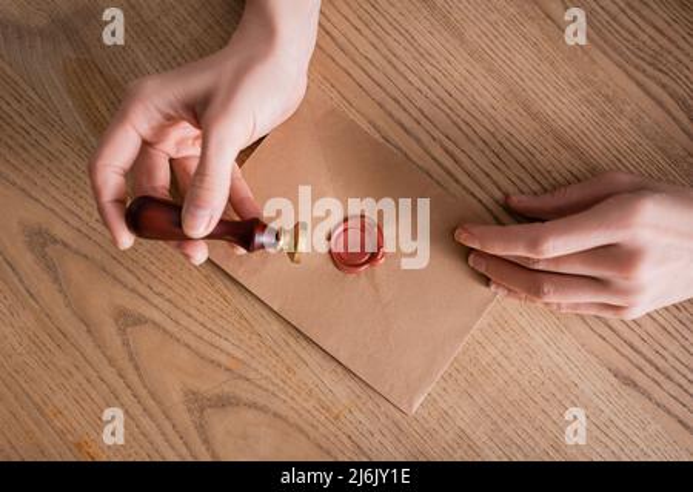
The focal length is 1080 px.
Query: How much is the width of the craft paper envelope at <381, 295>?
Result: roughly 11.7 cm
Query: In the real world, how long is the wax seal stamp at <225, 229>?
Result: roughly 8.9 cm
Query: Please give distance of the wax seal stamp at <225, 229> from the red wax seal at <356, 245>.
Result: roughly 8.1 cm
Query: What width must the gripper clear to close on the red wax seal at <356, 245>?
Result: roughly 3.0 cm
